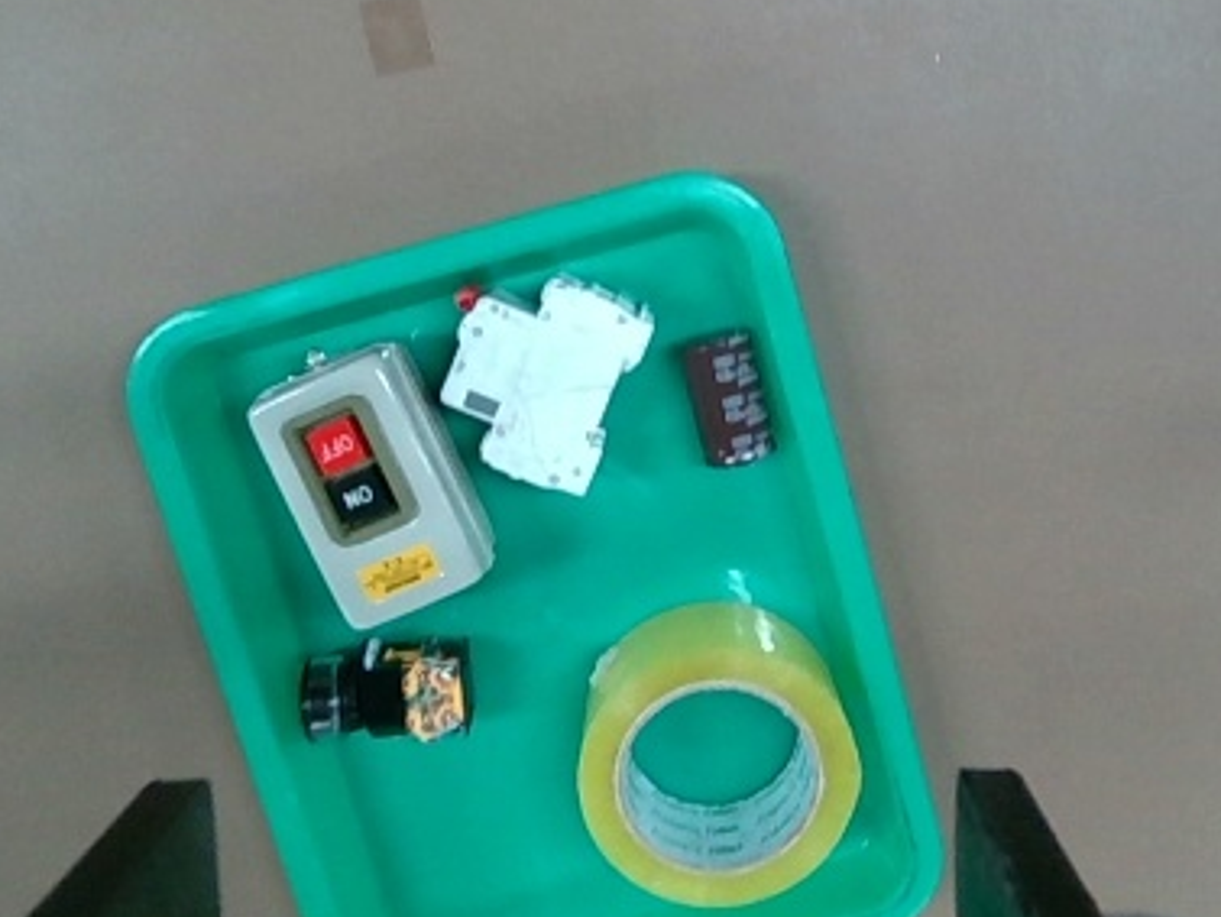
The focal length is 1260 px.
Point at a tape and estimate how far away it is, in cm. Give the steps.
Position in the image: (743, 847)
Opposite edges: (655, 617), (767, 897)
Apparent size = sqrt((767 - 655)^2 + (897 - 617)^2) = 302 px
Physical size ≈ 11.9 cm
Distance from the camera = focal length * physical size / apparent size = 1260 * 11.9 / 302 = 49.6 cm
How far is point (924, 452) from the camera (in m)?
0.52
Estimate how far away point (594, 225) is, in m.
0.49
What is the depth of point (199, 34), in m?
0.49
